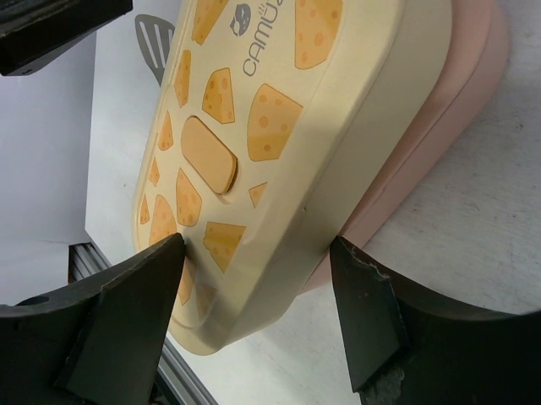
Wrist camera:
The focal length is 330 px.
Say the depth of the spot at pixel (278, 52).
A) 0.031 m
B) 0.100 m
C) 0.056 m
B) 0.100 m
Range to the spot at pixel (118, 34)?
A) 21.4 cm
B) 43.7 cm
B) 43.7 cm
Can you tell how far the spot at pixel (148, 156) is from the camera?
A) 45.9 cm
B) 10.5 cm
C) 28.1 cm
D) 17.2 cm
D) 17.2 cm
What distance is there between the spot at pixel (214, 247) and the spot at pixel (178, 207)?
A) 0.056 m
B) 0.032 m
B) 0.032 m
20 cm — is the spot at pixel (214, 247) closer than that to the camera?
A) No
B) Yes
B) Yes
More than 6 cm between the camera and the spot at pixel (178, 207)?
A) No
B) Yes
B) Yes
